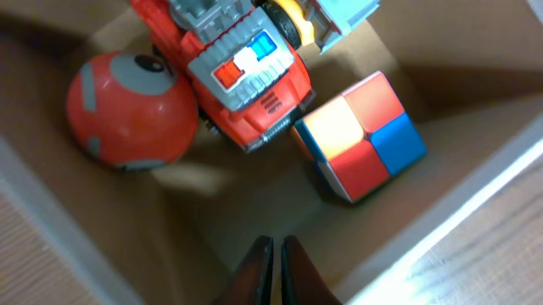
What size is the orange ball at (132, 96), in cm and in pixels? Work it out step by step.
Physical size ~ 5.1 cm
Edges: (132, 54), (132, 169)
Size in pixels = 169 - 54 = 115 px
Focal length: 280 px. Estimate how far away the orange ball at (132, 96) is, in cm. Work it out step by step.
Distance from the camera = focal length * physical size / size in pixels = 280 * 5.1 / 115 = 12.4 cm
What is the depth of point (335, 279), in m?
0.106
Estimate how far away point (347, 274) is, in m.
0.103
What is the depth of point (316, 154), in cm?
14.6
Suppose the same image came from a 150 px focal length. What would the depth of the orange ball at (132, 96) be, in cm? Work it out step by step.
Distance from the camera = focal length * physical size / size in pixels = 150 * 5.1 / 115 = 6.7 cm
